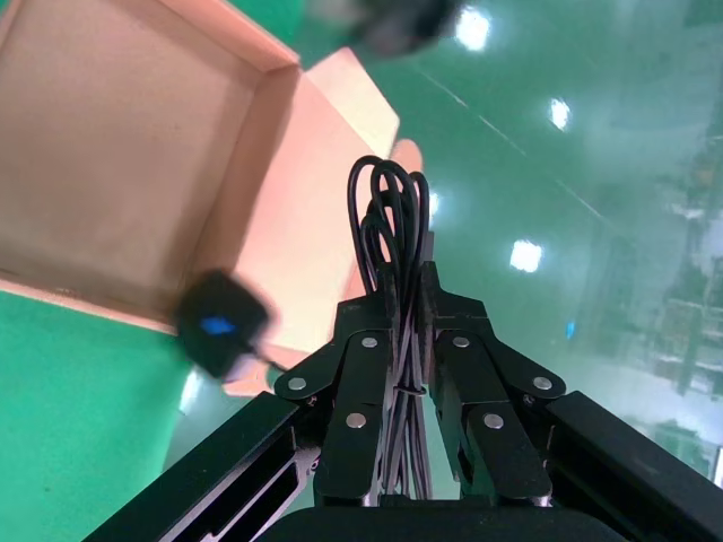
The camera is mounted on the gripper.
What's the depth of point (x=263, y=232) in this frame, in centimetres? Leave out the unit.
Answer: 43
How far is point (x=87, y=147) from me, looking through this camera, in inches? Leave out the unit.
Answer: 14
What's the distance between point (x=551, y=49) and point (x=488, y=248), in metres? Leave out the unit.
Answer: 0.35
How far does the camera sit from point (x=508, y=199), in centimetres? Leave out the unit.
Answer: 74
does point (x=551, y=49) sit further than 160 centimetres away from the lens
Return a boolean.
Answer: false
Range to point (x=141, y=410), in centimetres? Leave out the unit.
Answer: 41
